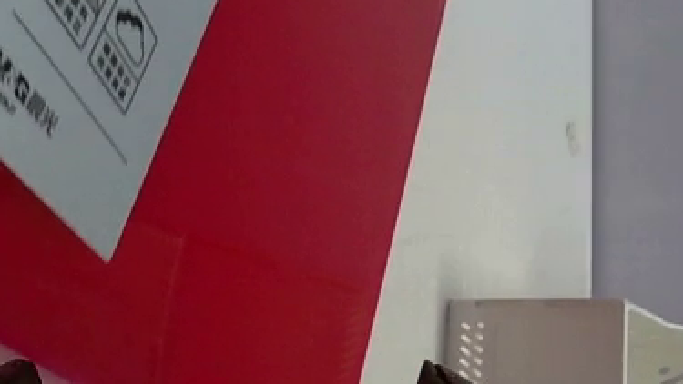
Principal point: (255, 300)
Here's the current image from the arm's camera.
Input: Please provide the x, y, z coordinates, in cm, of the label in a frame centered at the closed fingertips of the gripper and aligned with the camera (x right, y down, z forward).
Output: [-2.4, -5.8, -3.0]
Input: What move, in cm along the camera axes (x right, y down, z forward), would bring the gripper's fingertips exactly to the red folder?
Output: [-0.4, -0.8, 9.9]
